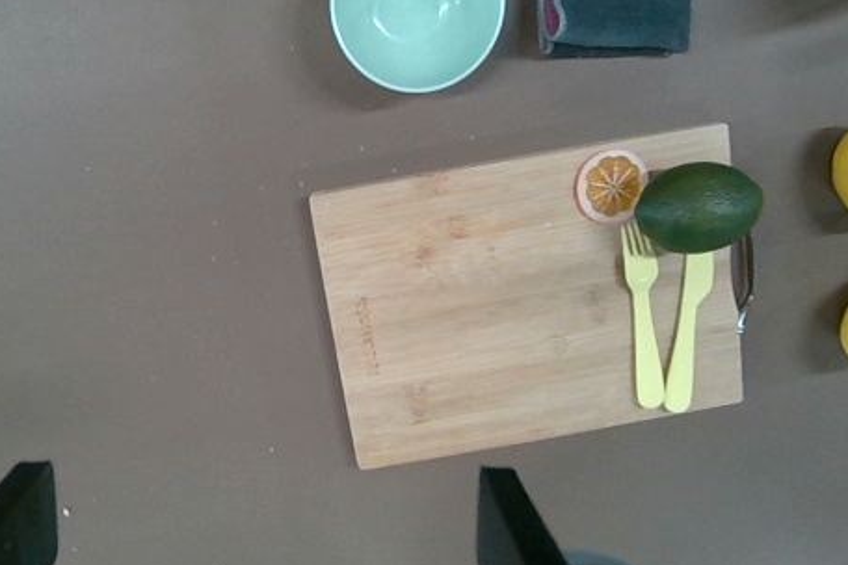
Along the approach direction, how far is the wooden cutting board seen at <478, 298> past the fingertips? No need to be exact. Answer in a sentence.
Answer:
The approach-axis offset between the TCP and the wooden cutting board seen at <478, 298> is 41 centimetres.
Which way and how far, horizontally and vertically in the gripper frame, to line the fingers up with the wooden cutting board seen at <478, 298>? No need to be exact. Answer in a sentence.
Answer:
The in-plane displacement from the gripper axis to the wooden cutting board seen at <478, 298> amounts to 14 centimetres to the right and 5 centimetres down.
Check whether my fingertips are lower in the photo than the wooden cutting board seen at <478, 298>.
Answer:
Yes.
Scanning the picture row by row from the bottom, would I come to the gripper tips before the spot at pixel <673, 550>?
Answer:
No.
